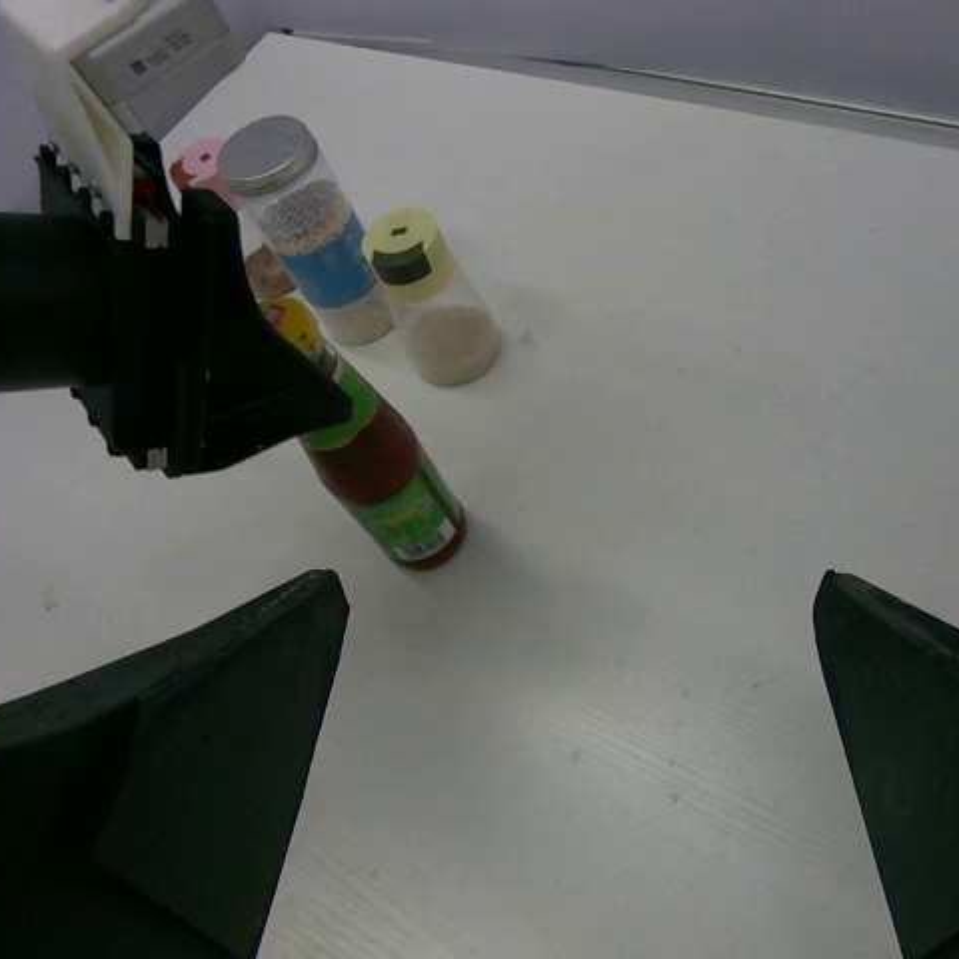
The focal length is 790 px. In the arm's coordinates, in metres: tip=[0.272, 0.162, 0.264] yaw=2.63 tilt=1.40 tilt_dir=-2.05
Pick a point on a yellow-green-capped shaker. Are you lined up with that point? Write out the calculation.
Yellow-green-capped shaker: pixel (428, 290)
Spot straight below the gripper: (688, 803)
Offset right in the picture ≈ -0.125 m
Offset up in the picture ≈ 0.272 m
Picture right, in the arm's axes = (cos(yaw), sin(yaw)) = (cos(2.63), sin(2.63)) = (-0.872, 0.490)
Picture up, in the arm's axes = (-sin(yaw), cos(yaw)) = (-0.490, -0.872)
Move = offset right · picture right + offset up · picture up = -0.125 · (-0.872, 0.490) + 0.272 · (-0.490, -0.872) = (-0.024, -0.298) m
Target = tip + move = (0.272, 0.162) + (-0.024, -0.298) = (0.248, -0.136) m
Length of the move = √((-0.024)² + (-0.298)²) = 0.299 m
Lined up (within 0.02 m)? 0.299 ≥ 0.02, so no
